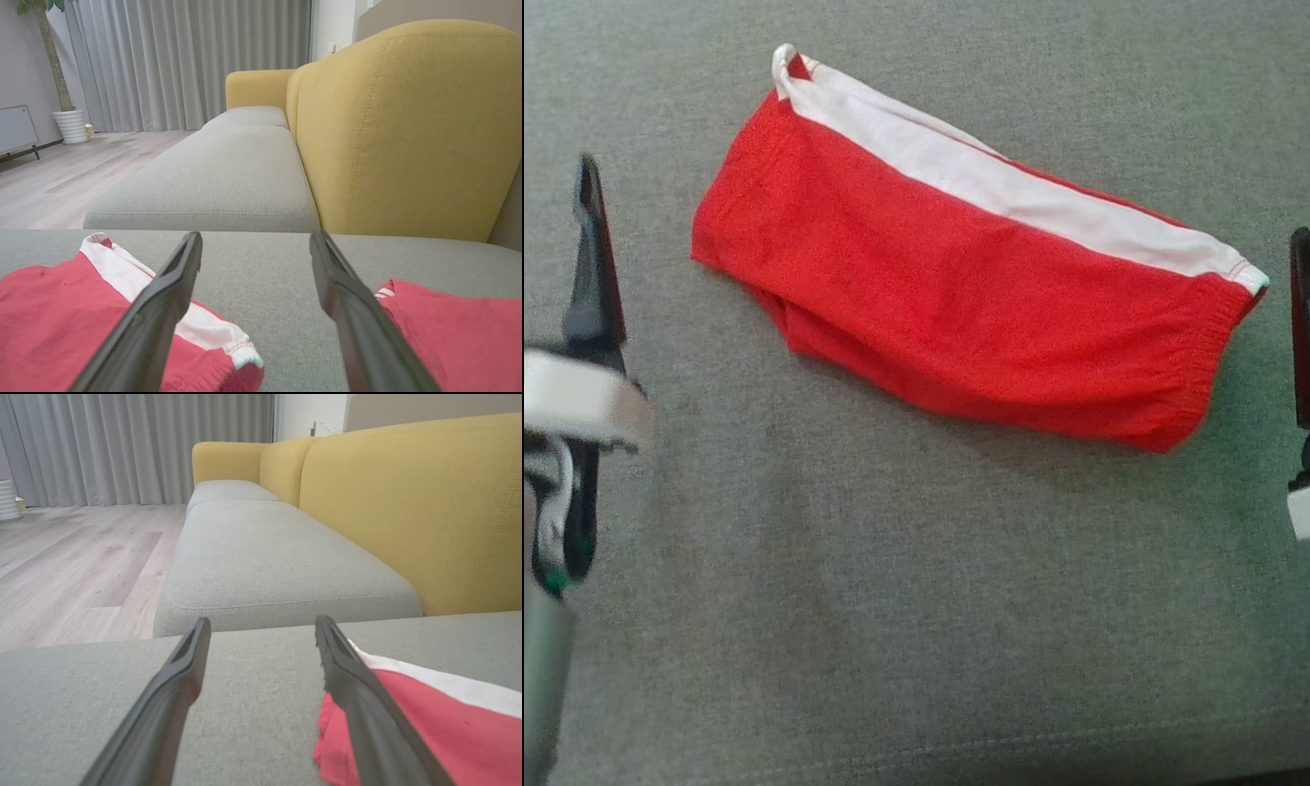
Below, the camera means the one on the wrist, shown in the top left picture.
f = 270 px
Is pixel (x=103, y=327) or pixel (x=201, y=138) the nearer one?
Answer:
pixel (x=103, y=327)
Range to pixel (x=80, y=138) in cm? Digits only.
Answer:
312.7
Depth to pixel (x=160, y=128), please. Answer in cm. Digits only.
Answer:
382.0
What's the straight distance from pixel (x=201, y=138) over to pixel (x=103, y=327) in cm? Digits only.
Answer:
104.3
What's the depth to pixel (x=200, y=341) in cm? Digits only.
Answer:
17.1
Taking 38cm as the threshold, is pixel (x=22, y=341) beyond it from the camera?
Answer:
no
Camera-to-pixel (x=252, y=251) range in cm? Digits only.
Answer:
36.5
